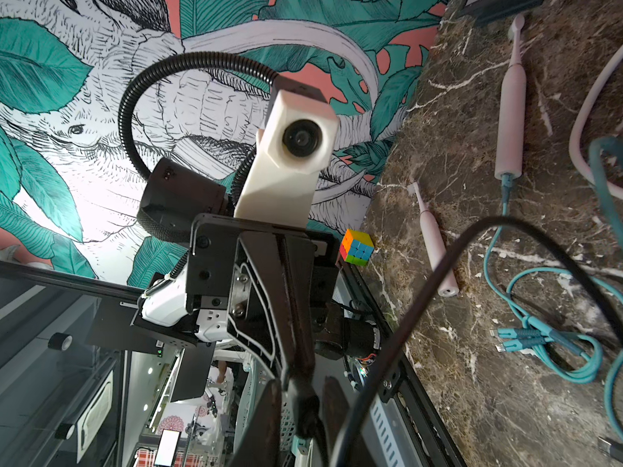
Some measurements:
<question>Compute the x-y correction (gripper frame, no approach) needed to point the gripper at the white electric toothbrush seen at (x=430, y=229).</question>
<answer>19.7 centimeters to the right, then 7.6 centimeters down.</answer>
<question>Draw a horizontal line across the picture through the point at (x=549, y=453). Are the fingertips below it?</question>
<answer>No.</answer>
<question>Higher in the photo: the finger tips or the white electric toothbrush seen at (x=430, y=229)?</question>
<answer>The white electric toothbrush seen at (x=430, y=229).</answer>
